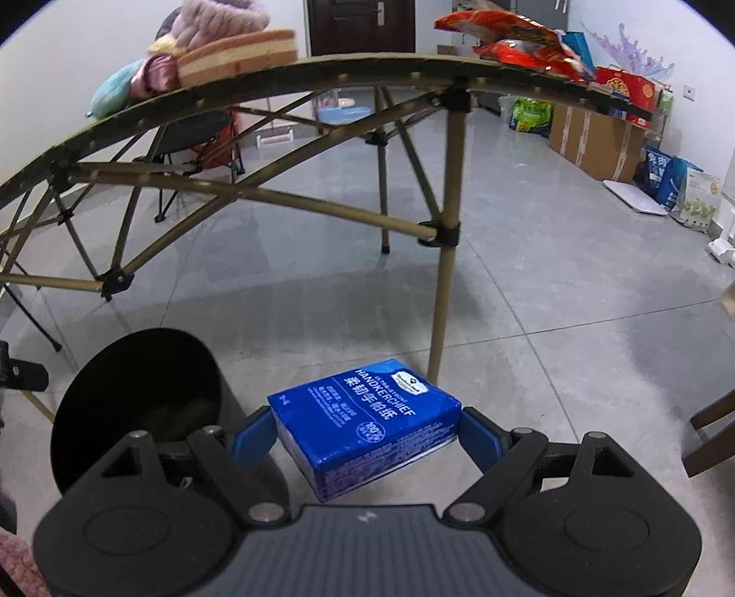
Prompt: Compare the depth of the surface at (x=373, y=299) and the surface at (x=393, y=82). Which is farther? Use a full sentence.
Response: Measured from the camera, the farther of the surface at (x=373, y=299) and the surface at (x=393, y=82) is the surface at (x=373, y=299).

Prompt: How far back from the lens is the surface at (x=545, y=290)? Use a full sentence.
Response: The z-distance from the camera to the surface at (x=545, y=290) is 0.743 metres.

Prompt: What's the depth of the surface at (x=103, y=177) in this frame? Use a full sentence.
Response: Seen from the camera, the surface at (x=103, y=177) lies at a depth of 0.226 metres.

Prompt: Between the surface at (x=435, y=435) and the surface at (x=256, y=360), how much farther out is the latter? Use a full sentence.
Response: The front-to-back separation from the surface at (x=435, y=435) back to the surface at (x=256, y=360) is 0.506 metres.

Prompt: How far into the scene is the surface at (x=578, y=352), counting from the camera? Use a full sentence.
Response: From the lens, the surface at (x=578, y=352) is about 0.616 metres away.

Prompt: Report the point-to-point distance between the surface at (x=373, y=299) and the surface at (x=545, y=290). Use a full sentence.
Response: The surface at (x=545, y=290) lies at a distance from the surface at (x=373, y=299) of about 0.418 metres.

